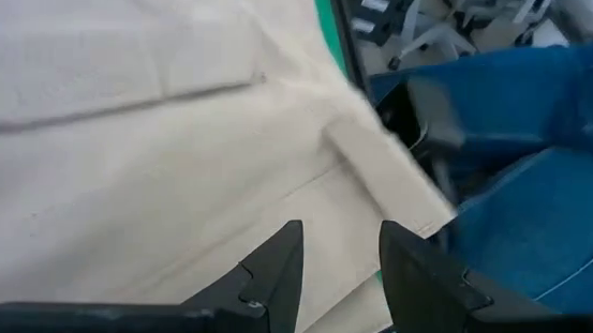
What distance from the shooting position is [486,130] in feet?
1.65

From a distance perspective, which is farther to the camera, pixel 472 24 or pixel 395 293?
pixel 472 24

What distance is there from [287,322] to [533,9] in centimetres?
215.1

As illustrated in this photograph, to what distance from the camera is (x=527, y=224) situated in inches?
15.85

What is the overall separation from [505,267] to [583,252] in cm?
9.9

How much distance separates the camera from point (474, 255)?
1.254 feet

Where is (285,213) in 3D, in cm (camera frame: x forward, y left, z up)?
(16.0, 0.5, -2.2)

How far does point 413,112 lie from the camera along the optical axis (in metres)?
0.18

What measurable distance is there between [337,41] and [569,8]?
2.62 m

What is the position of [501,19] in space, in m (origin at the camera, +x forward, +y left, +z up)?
(1.745, -1.032, 0.740)

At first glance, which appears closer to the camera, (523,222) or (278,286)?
(278,286)

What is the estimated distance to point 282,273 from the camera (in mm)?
70

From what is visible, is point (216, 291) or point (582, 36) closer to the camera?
point (216, 291)

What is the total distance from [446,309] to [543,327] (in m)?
0.02

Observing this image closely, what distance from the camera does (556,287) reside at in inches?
14.35

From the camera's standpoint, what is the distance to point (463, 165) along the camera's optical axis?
53.4 centimetres

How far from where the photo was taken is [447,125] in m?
0.18

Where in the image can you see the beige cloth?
[147, 140]
